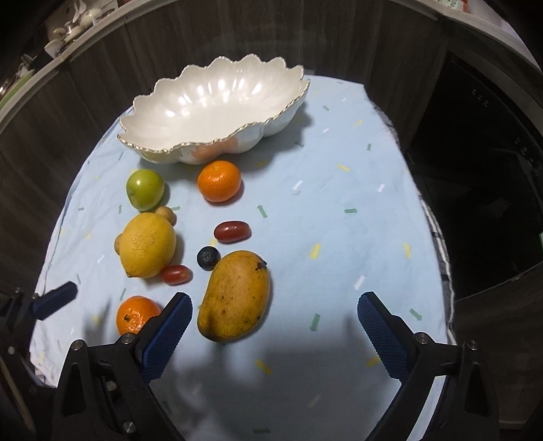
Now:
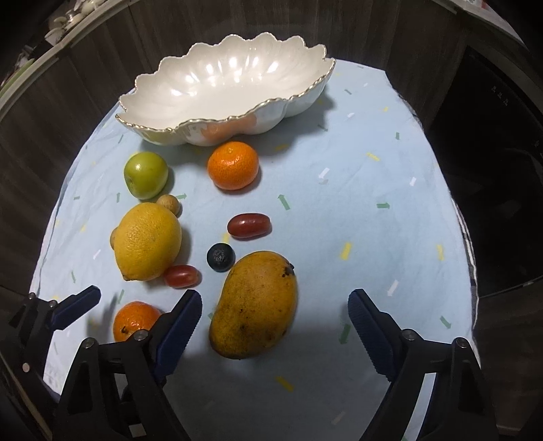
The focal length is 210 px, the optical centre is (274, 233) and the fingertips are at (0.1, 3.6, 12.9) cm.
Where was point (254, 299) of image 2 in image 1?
[232, 288]
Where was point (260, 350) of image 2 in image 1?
[238, 333]
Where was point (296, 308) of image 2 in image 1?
[270, 298]
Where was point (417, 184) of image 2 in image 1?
[385, 189]
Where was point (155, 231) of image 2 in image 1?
[154, 235]
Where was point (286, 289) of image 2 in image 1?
[259, 280]
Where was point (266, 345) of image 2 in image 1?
[243, 328]
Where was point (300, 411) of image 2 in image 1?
[278, 393]
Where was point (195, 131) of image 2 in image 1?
[186, 152]
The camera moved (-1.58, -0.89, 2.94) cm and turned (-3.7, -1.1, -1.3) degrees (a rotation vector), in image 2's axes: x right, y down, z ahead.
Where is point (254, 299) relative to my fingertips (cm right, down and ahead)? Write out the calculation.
Same point in image 1: (232, 288)
Lens distortion: small
Without the rotation = (232, 288) rotated by (3.7, 1.1, 1.3) degrees = (236, 273)
Parallax in y = 273 − 299 = -26 px
Pixels from centre = 273 − 233 = 40 px
Depth = (focal length × move down − pixels from centre × move ahead) / parallax = (210 × (-0.89) − 40 × 2.94) / (-26) = (-186.9 − 117.6) / (-26) = -304.5 / (-26) = 11.7 cm
Right of the camera = (x − centre x) × depth / focal length = (254 − 274) × 11.7 / 210 = -1.1 cm
Down from the camera = (y − centre y) × depth / focal length = (299 − 233) × 11.7 / 210 = 3.7 cm
From the fingertips = (right, down, depth) − fingertips = (-1.1, 3.7, 11.7) − (0.1, 3.6, 12.9) = (-1.2, 0.1, -1.2) cm
Between the fingers? yes
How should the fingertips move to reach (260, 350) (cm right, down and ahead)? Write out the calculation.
Same point in image 1: (238, 333)
Lens distortion: too large to triangulate
Estimated depth ≈ 11.2 cm
Right of the camera ≈ -0.9 cm
Down from the camera ≈ 7.1 cm
From the fingertips = (right, down, depth) − fingertips = (-0.9, 7.1, 11.2) − (0.1, 3.6, 12.9) = (-1.0, 3.5, -1.7) cm
Between the fingers? no
